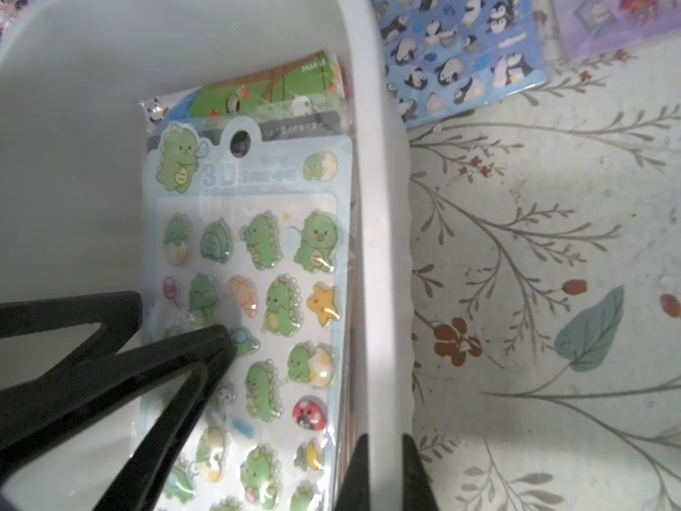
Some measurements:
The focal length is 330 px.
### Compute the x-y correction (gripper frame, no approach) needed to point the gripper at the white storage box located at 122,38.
86 millimeters left, 101 millimeters up.

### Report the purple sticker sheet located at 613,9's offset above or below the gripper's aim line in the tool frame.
113 millimeters up.

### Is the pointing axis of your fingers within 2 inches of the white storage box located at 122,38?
Nope.

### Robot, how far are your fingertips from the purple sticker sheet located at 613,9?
170 millimeters.

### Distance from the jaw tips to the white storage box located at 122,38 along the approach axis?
62 millimeters.

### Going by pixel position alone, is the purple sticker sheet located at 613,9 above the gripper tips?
Yep.

